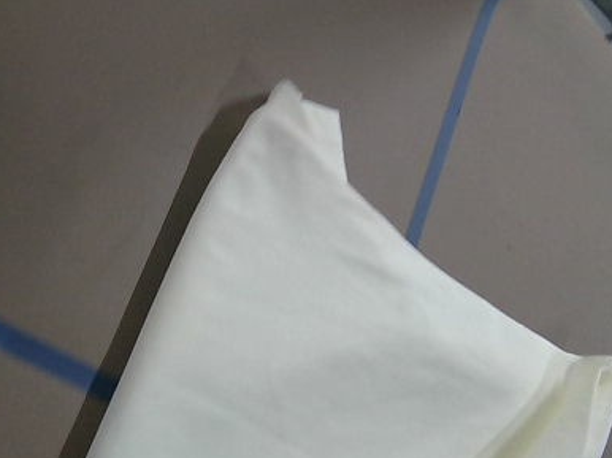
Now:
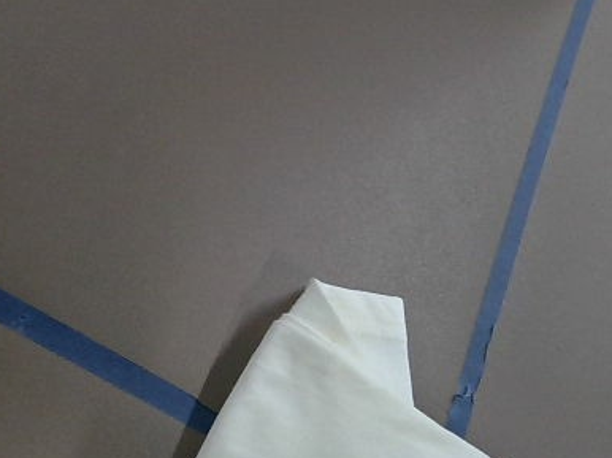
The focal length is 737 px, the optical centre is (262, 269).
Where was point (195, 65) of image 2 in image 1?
out of view
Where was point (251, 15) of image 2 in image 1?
out of view
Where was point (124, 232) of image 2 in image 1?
out of view
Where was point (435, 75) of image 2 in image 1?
out of view
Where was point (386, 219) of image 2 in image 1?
out of view
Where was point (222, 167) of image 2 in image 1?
out of view
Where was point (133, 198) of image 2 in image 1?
out of view
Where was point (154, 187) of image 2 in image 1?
out of view
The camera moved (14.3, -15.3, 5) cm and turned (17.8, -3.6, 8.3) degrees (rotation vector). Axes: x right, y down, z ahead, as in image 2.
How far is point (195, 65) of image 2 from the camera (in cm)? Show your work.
Same point in image 1: out of view, so can't triangulate
Estimated depth: about 29.1 cm
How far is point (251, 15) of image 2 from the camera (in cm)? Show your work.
Same point in image 1: out of view, so can't triangulate
Estimated depth: about 30.9 cm
